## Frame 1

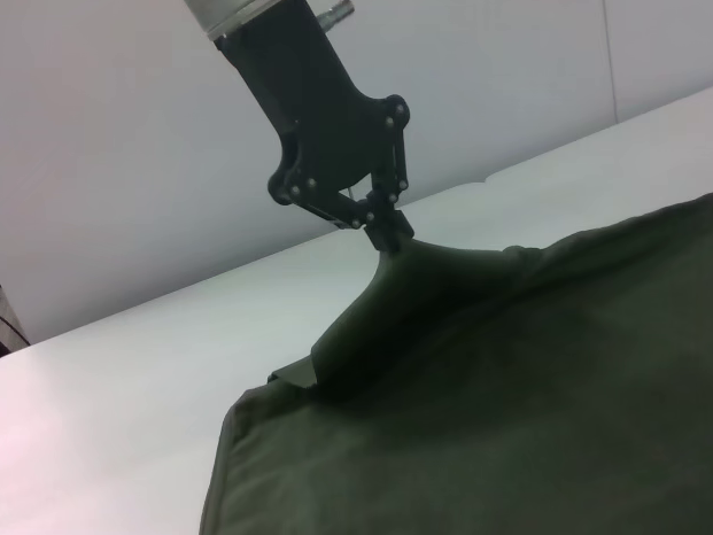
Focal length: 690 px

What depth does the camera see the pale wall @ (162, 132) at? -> around 0.77 meters
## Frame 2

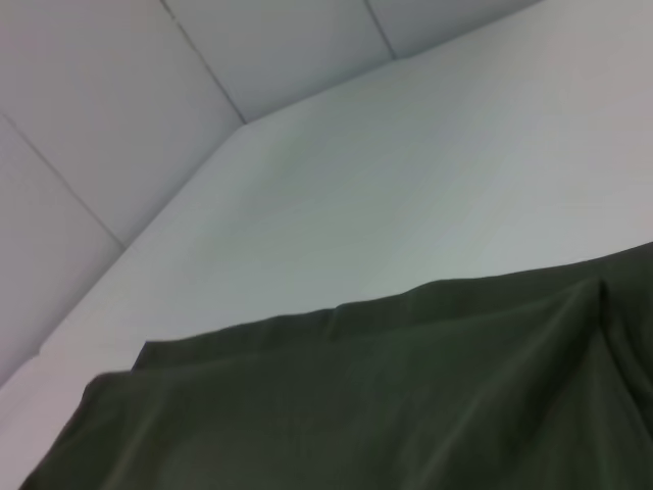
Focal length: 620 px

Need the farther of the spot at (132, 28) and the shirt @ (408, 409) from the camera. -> the spot at (132, 28)
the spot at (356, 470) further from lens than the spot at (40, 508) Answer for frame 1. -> no
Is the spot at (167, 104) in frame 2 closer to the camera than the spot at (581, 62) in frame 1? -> no
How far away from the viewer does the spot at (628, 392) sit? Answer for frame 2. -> around 0.31 meters
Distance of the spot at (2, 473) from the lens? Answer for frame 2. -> around 0.64 meters
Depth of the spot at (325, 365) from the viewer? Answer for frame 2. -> around 0.47 meters
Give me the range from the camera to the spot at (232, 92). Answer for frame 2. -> around 1.22 meters
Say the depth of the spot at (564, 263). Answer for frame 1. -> around 0.57 meters
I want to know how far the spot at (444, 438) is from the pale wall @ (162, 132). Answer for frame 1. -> around 0.51 meters
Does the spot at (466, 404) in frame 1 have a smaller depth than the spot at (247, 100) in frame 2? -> yes
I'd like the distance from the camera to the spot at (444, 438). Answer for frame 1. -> around 0.40 meters
